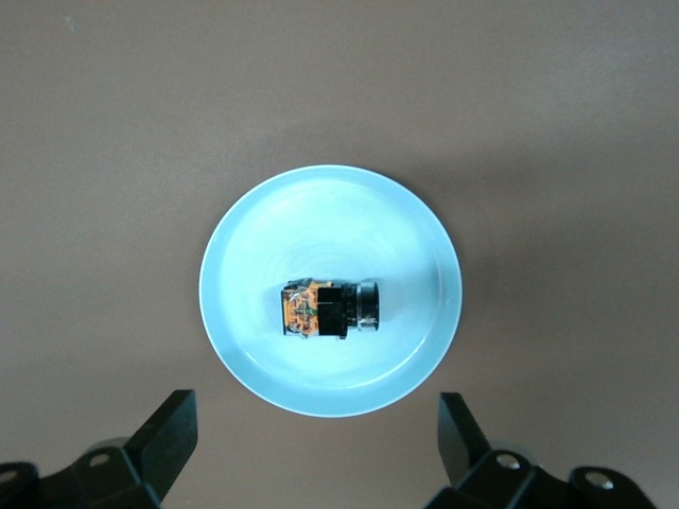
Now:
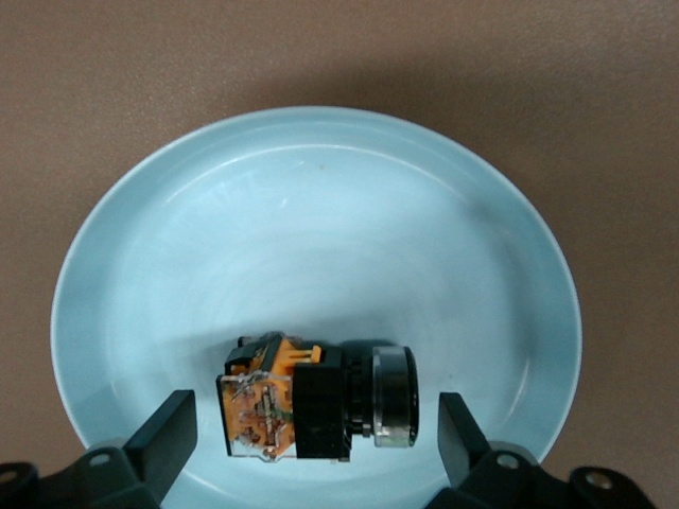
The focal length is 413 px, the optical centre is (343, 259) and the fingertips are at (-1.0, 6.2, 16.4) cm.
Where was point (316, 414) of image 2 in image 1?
[329, 309]
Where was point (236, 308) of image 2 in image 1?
[288, 263]
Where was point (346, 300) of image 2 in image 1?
[344, 260]
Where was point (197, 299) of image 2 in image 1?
[269, 259]
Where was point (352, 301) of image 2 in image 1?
[347, 261]
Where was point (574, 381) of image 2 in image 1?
[460, 298]
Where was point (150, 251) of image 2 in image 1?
[247, 234]
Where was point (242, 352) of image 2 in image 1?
[291, 283]
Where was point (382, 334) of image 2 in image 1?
[363, 279]
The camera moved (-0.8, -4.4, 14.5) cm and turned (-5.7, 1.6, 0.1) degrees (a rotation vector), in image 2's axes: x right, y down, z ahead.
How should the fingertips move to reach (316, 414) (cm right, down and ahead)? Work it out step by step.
Match in image 1: (329, 309)
Lens distortion: small
Corrected for the turn = (329, 309) rotated by (5.7, -1.6, -0.1) degrees = (318, 268)
Shift in y = 268 - 414 = -146 px
Pixels from centre = 268 - 259 = 9 px
Depth = (focal length × move down - pixels from centre × move ahead) / shift = (413 × (-4.4) - 9 × 14.5) / (-146) = (-1817.2 - 130.5) / (-146) = -1947.7 / (-146) = 13.3 cm
Right of the camera = (x - centre x) × depth / focal length = (316 - 343) × 13.3 / 413 = -0.9 cm
Down from the camera = (y - centre y) × depth / focal length = (414 - 259) × 13.3 / 413 = 5.0 cm
From the fingertips = (right, down, depth) - fingertips = (-0.9, 5.0, 13.3) - (-1.0, 6.2, 16.4) = (0.1, -1.2, -3.1) cm
If I closed now, would that point be between the fingertips? maybe
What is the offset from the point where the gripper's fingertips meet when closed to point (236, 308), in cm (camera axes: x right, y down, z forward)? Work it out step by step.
Match in image 1: (288, 263)
Lens distortion: small
Corrected for the turn = (288, 263) rotated by (5.7, -1.6, -0.1) degrees = (276, 222)
Shift in y = 222 - 308 = -86 px
Pixels from centre = 222 - 259 = -37 px
Depth = (focal length × move down - pixels from centre × move ahead) / shift = (413 × (-4.4) - (-37) × 14.5) / (-86) = (-1817.2 - (-536.5)) / (-86) = -1280.7 / (-86) = 14.9 cm
Right of the camera = (x - centre x) × depth / focal length = (236 - 343) × 14.9 / 413 = -3.9 cm
Down from the camera = (y - centre y) × depth / focal length = (308 - 259) × 14.9 / 413 = 1.8 cm
From the fingertips = (right, down, depth) - fingertips = (-3.9, 1.8, 14.9) - (-1.0, 6.2, 16.4) = (-2.9, -4.4, -1.5) cm
If I closed now, would that point be between the fingertips? no
